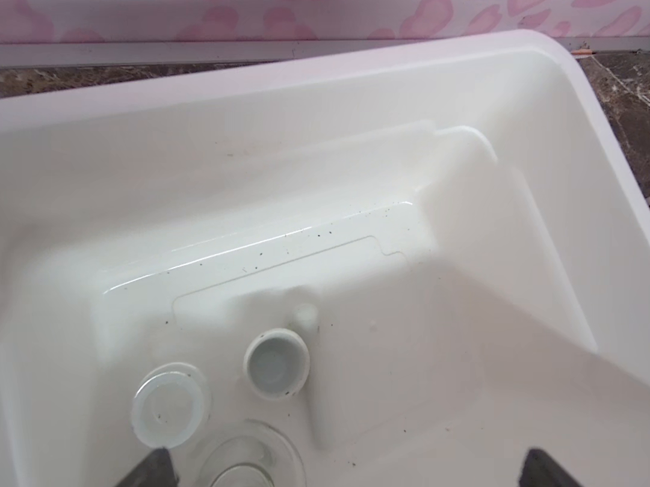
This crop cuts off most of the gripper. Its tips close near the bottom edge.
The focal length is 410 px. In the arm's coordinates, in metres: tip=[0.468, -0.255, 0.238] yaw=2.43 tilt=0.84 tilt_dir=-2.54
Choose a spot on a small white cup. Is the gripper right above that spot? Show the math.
Small white cup: pixel (277, 360)
Where the gripper would land: (261, 425)
Offset right in the image ≈ 0.008 m
Offset up in the image ≈ 0.038 m
Image right, in the arm's axes = (cos(yaw), sin(yaw)) = (cos(2.43), sin(2.43)) = (-0.757, 0.653)
Image up, in the arm's axes = (-sin(yaw), cos(yaw)) = (-0.653, -0.757)
Move = offset right × image right + offset up × image up = 0.008 × (-0.757, 0.653) + 0.038 × (-0.653, -0.757) = (-0.031, -0.024) m
Goal = tip + move = (0.468, -0.255) + (-0.031, -0.024) = (0.437, -0.279) m
Distance to move = √((-0.031)² + (-0.024)²) = 0.039 m
Lined up (within 0.02 m)? 0.039 ≥ 0.02, so no
